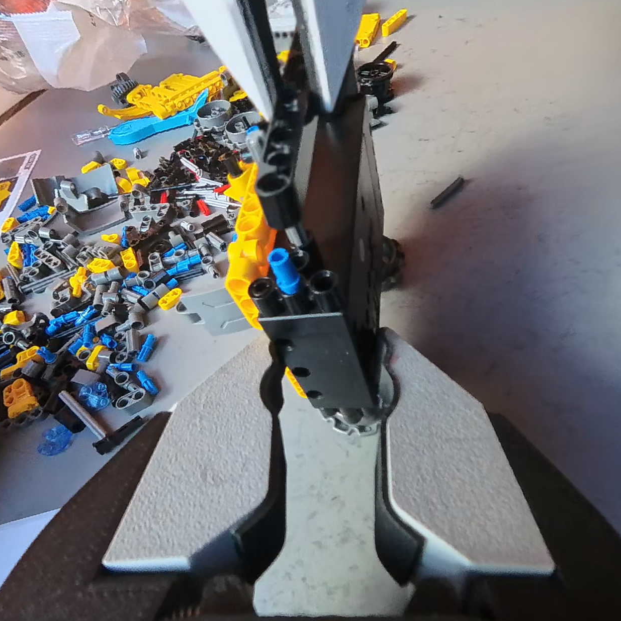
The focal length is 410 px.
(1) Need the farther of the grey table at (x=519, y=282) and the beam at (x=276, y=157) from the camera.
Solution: the grey table
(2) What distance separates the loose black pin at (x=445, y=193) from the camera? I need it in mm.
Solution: 263mm
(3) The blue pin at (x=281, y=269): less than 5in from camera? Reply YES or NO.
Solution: YES
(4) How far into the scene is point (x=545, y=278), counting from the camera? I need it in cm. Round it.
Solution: 21cm
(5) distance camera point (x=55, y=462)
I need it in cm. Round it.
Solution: 20cm
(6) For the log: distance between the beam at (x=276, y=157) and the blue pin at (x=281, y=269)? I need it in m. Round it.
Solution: 0.02m
